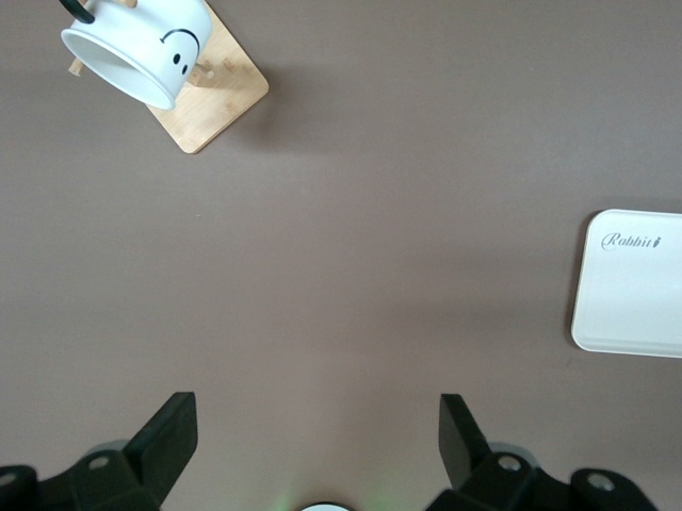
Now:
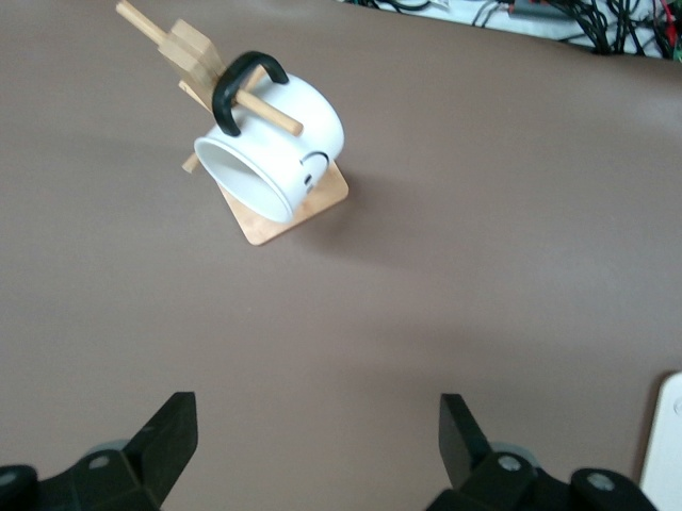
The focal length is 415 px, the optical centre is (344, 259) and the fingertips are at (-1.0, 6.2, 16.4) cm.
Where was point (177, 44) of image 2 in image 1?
out of view
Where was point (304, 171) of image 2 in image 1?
[170, 50]
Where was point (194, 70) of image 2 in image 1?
out of view
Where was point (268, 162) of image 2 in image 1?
[130, 46]
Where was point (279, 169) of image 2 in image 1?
[146, 53]
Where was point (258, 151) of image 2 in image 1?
[117, 36]
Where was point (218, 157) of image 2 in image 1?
[94, 53]
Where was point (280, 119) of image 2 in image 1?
out of view
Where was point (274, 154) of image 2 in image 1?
[131, 36]
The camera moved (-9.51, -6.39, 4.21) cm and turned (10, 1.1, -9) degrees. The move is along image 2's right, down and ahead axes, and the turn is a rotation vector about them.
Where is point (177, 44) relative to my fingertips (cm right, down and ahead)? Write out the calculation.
Match in image 1: out of view, so can't triangulate
Depth by eye ≈ 25.5 cm
Right of the camera ≈ -10.4 cm
Down from the camera ≈ -13.5 cm
Offset = (right, down, depth) - fingertips = (-10.4, -13.5, 25.5) - (-1.0, 6.2, 16.4) = (-9.4, -19.7, 9.1) cm
Between the fingers? no
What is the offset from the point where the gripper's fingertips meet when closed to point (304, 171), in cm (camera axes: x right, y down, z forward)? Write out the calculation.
Match in image 1: (170, 50)
Lens distortion: small
Without the rotation = (170, 50) rotated by (-10, -1.1, 9) degrees = (201, 110)
Parallax in x = 201 - 304 = -103 px
Pixels from centre = 201 - 344 = -143 px
Depth = (focal length * move right - pixels from centre * move ahead) / parallax = (415 * (-9.51) - (-143) * 4.21) / (-103) = (-3946.65 - (-602.03)) / (-103) = -3344.62 / (-103) = 32.5 cm
Right of the camera = (x - centre x) * depth / focal length = (304 - 344) * 32.5 / 415 = -3.1 cm
Down from the camera = (y - centre y) * depth / focal length = (171 - 259) * 32.5 / 415 = -6.9 cm
Offset = (right, down, depth) - fingertips = (-3.1, -6.9, 32.5) - (-1.0, 6.2, 16.4) = (-2.1, -13.1, 16.1) cm
Between the fingers? no
